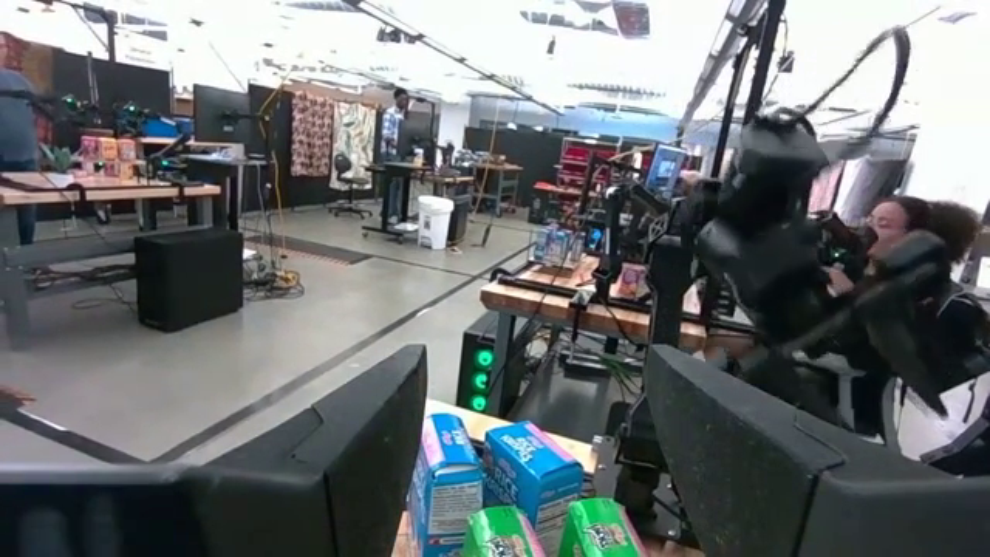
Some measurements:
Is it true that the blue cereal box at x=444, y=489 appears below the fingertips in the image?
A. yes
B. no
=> A
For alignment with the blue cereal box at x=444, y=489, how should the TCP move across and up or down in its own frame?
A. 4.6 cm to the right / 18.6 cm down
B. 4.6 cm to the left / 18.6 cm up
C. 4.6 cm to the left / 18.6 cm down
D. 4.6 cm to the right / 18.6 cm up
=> C
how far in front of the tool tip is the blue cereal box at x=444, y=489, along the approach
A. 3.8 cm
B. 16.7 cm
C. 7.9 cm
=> B
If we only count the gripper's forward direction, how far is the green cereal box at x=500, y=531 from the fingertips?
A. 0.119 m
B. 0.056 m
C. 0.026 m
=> A
